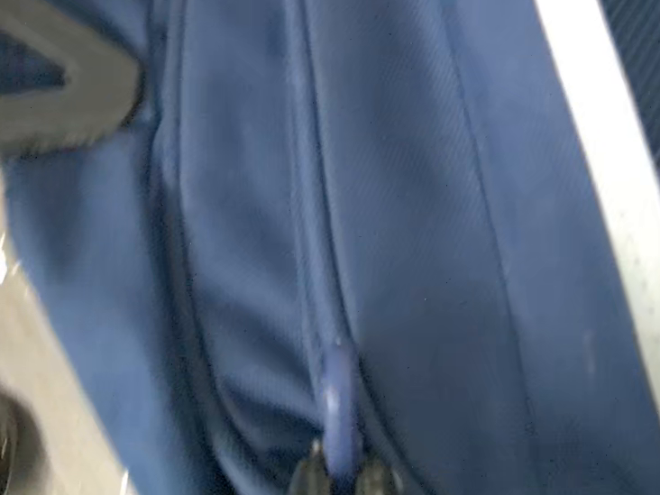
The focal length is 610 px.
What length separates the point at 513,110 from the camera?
104mm

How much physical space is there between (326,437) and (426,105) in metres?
0.06

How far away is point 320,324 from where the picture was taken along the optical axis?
120mm

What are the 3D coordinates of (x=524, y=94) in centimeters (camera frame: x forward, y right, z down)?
(10.3, 3.4, -2.5)

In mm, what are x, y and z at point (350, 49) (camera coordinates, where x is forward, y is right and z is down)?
(117, 4, -37)

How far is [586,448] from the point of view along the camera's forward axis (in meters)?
0.11

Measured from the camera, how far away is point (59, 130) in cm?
13.1

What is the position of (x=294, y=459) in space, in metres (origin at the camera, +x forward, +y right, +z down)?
(0.143, -0.007, 0.042)

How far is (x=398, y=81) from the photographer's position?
0.12m

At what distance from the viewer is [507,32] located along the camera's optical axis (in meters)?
0.10

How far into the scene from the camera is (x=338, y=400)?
0.10 meters

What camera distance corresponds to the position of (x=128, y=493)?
0.865 ft

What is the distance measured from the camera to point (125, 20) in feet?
0.52
